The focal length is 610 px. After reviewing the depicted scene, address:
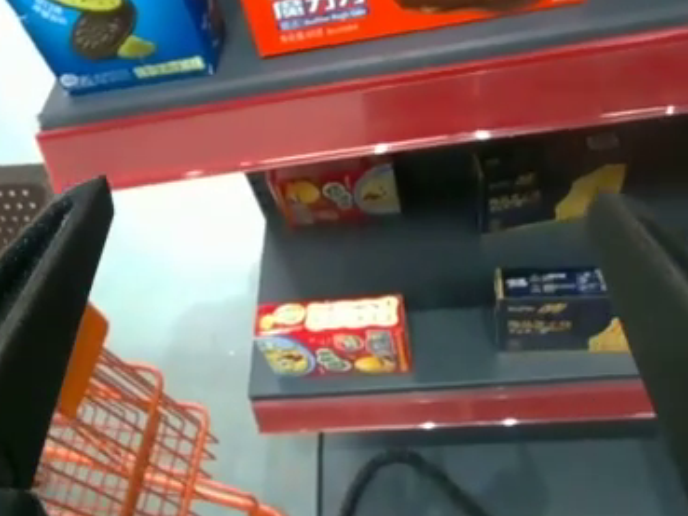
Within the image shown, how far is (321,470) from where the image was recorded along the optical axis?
1208 mm

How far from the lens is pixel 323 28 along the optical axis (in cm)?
32.0

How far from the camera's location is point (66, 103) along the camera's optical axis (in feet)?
1.164

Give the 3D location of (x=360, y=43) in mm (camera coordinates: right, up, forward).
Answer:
(9, 115, 327)

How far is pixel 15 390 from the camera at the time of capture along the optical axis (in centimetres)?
8.6

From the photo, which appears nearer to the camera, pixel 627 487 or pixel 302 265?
pixel 302 265

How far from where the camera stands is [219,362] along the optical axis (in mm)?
1385

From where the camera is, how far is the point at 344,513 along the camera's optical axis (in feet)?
3.695

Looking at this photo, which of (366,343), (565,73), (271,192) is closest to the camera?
(565,73)

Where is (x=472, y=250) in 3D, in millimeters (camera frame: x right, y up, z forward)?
(164, 10, 803)

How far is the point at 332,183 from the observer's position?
81.4cm

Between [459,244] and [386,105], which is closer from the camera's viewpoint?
[386,105]

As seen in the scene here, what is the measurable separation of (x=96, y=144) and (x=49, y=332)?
0.906ft

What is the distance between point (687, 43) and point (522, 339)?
0.444m

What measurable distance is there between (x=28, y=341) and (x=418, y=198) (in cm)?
79.7

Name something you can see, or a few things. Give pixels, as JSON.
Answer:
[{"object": "orange wire cart", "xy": [142, 444]}]

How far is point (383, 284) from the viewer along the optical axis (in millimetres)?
797

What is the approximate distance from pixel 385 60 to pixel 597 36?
0.102m
